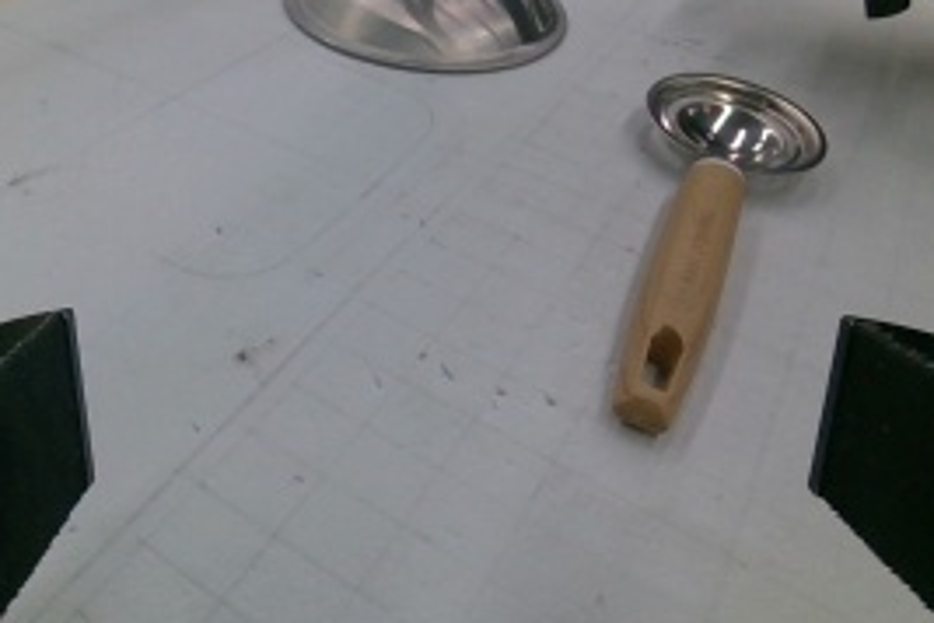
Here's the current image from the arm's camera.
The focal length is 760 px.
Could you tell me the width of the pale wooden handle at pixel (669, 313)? 21 millimetres.
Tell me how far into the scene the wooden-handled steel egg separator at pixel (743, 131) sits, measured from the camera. 319 millimetres.
